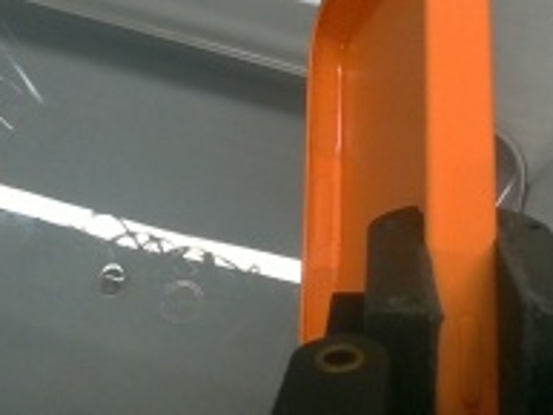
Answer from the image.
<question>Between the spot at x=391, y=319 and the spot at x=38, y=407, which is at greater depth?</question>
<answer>the spot at x=38, y=407</answer>
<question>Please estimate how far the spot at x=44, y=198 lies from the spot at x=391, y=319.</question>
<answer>16.1 cm</answer>
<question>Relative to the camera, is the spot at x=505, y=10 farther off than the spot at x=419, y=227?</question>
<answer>yes</answer>
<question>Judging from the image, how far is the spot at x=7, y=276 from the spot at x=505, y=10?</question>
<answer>18.3 cm</answer>
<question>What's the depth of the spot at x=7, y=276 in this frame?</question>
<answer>20.2 cm</answer>
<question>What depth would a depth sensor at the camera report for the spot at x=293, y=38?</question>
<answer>21.7 cm</answer>
